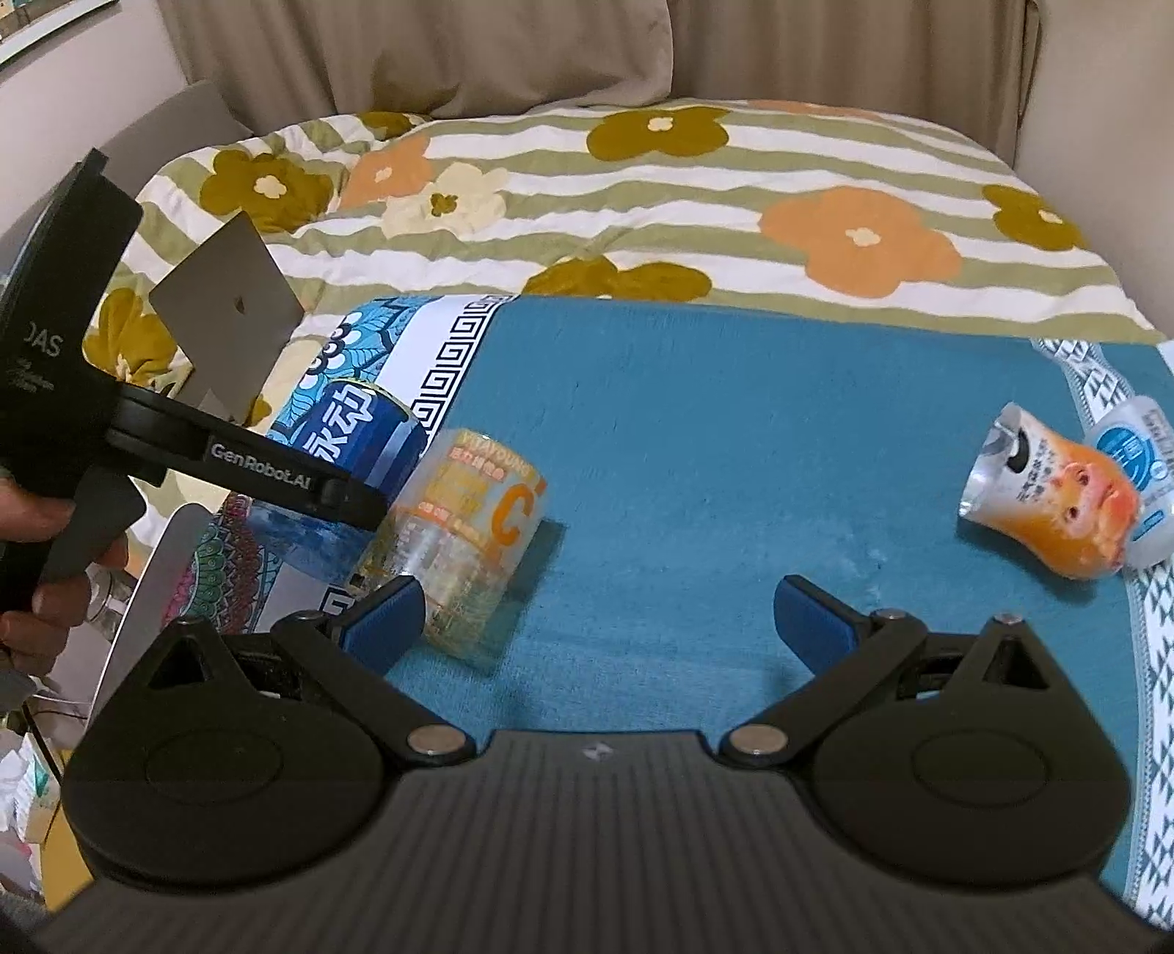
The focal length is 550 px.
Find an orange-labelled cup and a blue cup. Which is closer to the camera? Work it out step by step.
Orange-labelled cup: pixel (469, 542), depth ≈ 19.8 cm
Blue cup: pixel (353, 448), depth ≈ 23.0 cm
Compare the depths: 19.8 < 23.0
Closer: orange-labelled cup
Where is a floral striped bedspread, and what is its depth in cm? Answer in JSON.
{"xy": [660, 199], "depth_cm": 76.9}
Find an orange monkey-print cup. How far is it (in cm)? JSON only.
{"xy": [1048, 500], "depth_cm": 17.1}
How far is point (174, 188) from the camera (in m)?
0.794
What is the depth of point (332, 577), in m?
0.236
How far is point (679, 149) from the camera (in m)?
0.846
